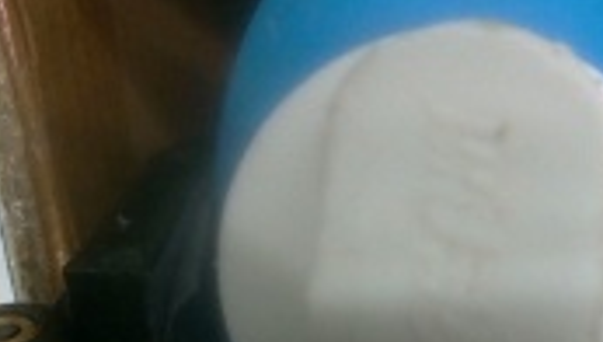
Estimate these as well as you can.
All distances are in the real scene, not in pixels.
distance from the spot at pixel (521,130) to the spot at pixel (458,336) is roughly 1.8cm
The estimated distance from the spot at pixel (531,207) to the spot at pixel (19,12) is 5.8cm.
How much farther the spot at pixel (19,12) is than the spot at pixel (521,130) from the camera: 2.2cm.
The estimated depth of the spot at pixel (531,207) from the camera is 6.2cm.
